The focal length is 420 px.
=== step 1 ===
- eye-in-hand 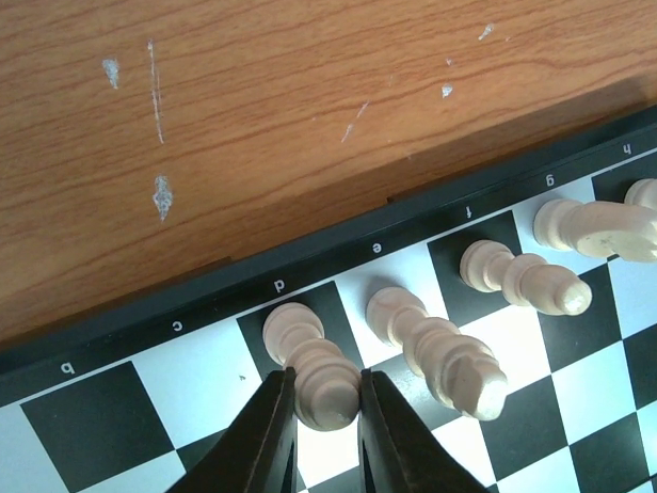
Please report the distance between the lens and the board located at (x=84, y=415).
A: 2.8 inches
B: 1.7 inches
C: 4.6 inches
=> C
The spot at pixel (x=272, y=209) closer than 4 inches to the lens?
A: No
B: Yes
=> A
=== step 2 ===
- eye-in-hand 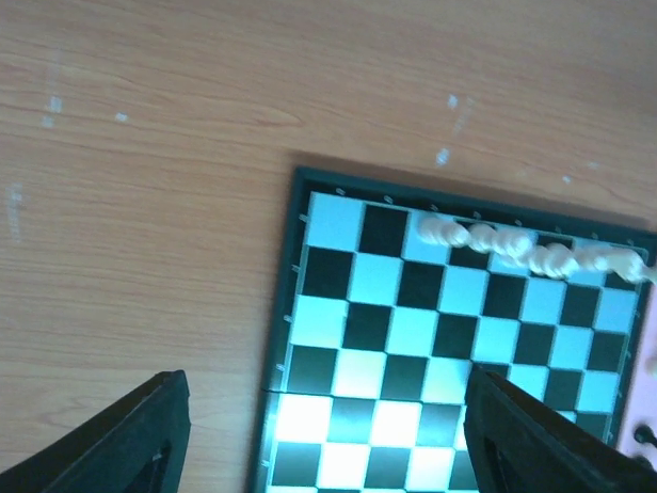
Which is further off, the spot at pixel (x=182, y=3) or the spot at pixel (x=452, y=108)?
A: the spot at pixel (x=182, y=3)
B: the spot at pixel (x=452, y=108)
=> B
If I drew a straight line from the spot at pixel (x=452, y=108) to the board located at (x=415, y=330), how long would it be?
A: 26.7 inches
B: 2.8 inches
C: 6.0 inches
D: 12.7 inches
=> C
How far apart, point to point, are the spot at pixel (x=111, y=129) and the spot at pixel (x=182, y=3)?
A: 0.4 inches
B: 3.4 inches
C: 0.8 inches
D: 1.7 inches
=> B
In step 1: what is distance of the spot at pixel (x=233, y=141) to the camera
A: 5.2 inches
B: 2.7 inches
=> A
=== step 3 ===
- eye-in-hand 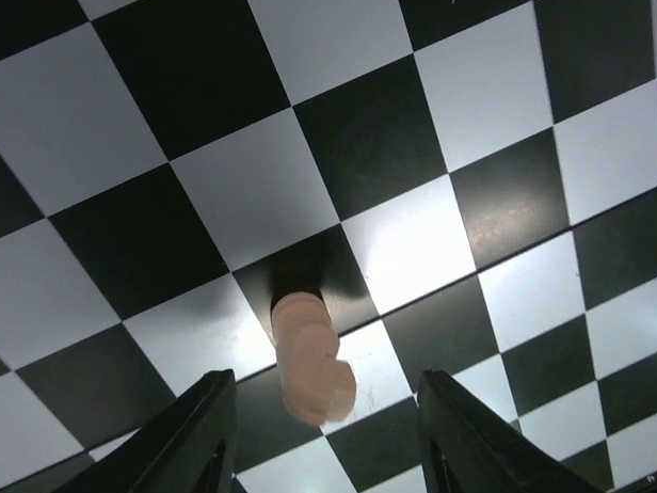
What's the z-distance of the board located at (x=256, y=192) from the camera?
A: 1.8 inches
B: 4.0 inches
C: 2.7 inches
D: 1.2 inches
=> B
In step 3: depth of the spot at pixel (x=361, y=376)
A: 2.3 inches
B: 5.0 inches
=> B
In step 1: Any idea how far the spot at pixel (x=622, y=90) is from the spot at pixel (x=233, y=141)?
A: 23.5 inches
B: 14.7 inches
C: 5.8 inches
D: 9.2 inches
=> C
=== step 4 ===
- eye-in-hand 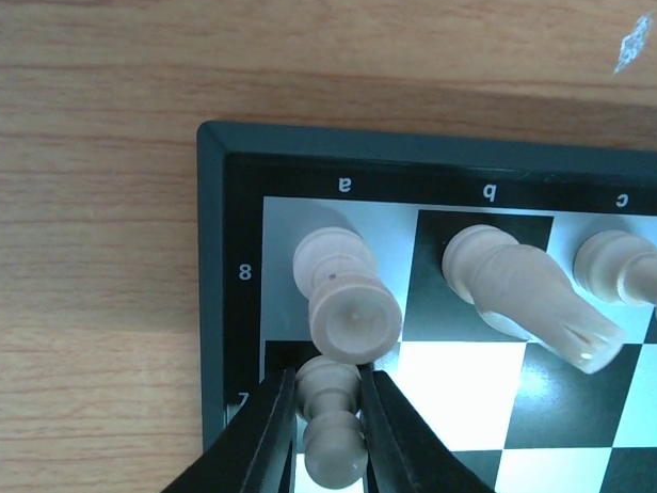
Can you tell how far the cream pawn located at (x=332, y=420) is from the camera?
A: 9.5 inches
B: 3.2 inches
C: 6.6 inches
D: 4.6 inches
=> B
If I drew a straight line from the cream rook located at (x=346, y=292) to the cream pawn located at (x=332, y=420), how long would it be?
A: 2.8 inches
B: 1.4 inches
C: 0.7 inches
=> B
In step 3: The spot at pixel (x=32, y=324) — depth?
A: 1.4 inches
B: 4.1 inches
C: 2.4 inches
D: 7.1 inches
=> B
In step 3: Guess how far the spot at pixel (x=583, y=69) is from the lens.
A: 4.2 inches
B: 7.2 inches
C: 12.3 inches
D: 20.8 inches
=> A
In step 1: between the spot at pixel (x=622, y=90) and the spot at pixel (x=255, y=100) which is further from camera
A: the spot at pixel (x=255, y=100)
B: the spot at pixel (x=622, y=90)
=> B
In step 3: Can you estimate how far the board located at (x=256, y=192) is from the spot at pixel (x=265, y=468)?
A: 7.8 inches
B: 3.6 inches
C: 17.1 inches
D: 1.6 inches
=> B
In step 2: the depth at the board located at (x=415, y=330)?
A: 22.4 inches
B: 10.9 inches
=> B
